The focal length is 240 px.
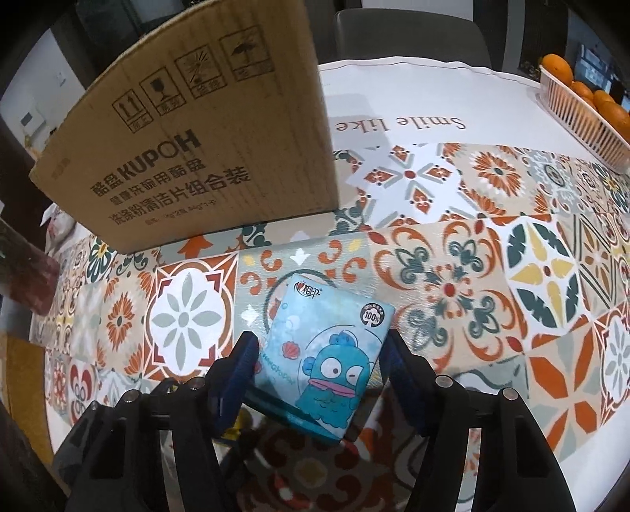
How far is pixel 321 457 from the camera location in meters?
0.106

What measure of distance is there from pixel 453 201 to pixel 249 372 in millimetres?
173

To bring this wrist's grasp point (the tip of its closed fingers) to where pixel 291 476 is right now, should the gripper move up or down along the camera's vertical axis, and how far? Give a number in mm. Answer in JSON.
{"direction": "down", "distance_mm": 82}

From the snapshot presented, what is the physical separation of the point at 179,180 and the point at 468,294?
19.0 cm

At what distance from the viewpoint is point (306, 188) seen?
0.144 metres

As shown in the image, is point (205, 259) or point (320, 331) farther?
point (205, 259)

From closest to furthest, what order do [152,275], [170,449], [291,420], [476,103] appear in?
[291,420]
[170,449]
[152,275]
[476,103]

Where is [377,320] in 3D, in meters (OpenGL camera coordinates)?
(0.025, -0.021, -0.101)

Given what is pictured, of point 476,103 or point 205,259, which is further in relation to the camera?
point 476,103

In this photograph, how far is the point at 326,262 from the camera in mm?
154

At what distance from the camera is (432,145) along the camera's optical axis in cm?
18.5

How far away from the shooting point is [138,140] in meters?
0.089

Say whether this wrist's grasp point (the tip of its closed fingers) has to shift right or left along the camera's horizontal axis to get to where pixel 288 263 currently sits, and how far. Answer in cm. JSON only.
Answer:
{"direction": "left", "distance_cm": 2.1}

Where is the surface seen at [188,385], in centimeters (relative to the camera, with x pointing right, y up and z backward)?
(-4.7, -4.1, -7.1)

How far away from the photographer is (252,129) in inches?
3.94

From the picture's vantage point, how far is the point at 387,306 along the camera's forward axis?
0.102 m

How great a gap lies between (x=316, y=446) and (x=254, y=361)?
0.202ft

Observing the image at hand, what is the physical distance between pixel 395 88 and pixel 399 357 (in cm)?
32.3

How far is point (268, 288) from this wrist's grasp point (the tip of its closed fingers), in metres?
0.049

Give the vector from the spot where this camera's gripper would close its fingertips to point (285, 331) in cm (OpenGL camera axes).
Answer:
(-1.6, 0.9, 2.3)

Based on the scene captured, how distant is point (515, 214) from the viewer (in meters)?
0.141

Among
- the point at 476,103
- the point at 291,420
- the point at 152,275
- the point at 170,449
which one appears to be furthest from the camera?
the point at 476,103

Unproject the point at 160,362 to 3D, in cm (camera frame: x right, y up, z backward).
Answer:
(-12.0, -6.9, -14.6)

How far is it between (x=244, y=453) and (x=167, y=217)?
0.565 ft

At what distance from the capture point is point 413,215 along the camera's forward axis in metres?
0.157

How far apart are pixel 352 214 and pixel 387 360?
10.2 centimetres

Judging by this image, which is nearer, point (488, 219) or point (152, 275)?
point (488, 219)
